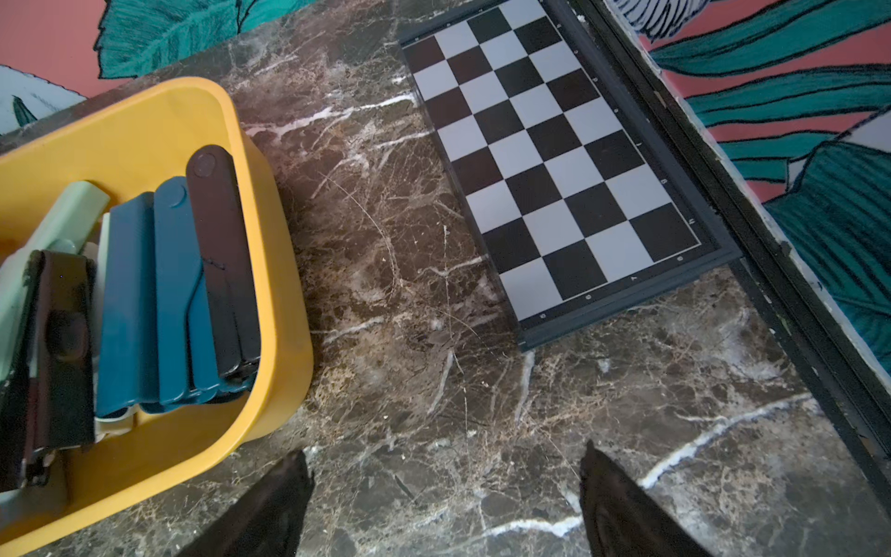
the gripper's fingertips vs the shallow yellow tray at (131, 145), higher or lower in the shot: Lower.
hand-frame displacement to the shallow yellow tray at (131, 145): 24cm left; 7cm up; 20cm forward.
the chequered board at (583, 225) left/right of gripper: Right.
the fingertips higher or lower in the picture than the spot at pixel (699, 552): Higher.
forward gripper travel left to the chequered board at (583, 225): 12cm.
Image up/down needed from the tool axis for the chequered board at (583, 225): Up.
